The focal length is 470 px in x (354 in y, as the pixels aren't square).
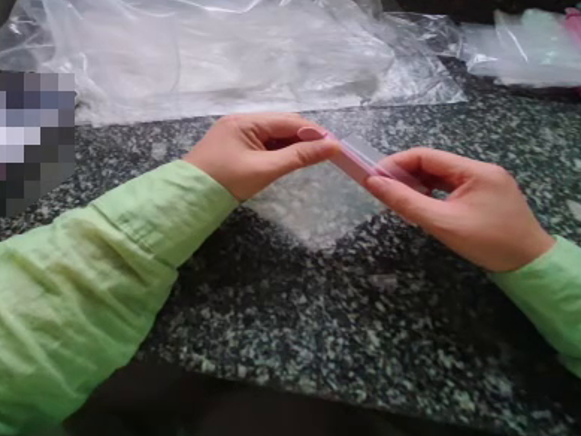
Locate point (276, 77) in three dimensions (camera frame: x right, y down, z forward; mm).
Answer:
(-10, -171, 423)

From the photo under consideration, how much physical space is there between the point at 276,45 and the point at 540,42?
0.25 metres

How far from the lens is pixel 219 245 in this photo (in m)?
0.36

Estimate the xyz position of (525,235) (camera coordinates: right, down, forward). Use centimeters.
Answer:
(12.6, 0.8, 30.5)

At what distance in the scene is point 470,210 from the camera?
0.30 meters

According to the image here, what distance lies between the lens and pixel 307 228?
372mm

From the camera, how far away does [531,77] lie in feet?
1.50

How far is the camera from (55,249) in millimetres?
262

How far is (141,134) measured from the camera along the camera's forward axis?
38.5cm

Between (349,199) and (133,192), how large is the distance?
0.17 metres

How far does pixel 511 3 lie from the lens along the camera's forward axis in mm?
535

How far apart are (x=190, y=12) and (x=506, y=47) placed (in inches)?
12.20

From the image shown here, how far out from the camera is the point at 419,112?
1.452ft

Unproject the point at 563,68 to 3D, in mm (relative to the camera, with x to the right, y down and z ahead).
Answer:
(250, -183, 453)

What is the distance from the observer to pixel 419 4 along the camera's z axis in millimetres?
509
